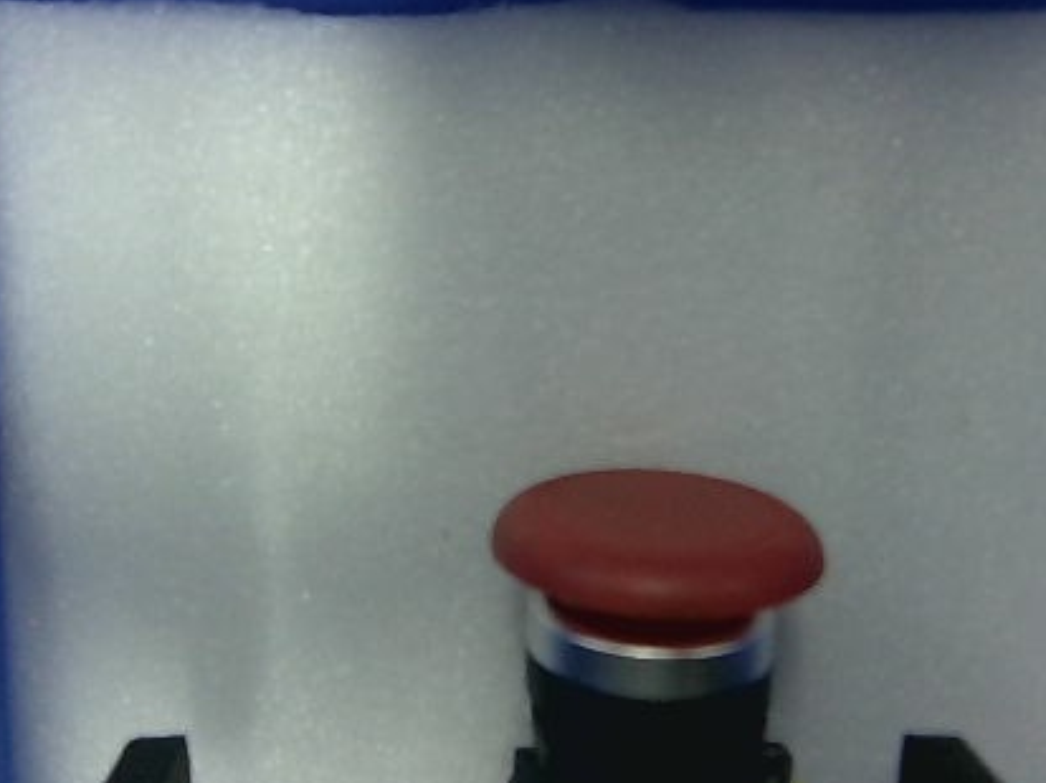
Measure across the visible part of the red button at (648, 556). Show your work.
Physical span ≈ 3.8 cm
Edge pixels: (493, 547), (822, 568)
Span in the image = √((822 − 493)² + (568 − 547)²) = 330 px
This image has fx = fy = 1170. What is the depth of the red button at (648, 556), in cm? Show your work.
Distance = focal length × physical span ÷ span in the image = 1170 × 3.8 ÷ 330 = 13.5 cm
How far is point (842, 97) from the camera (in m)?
0.16
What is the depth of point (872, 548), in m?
0.17
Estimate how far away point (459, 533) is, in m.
0.17
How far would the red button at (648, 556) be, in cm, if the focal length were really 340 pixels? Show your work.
Distance = focal length × physical span ÷ span in the image = 340 × 3.8 ÷ 330 = 3.9 cm
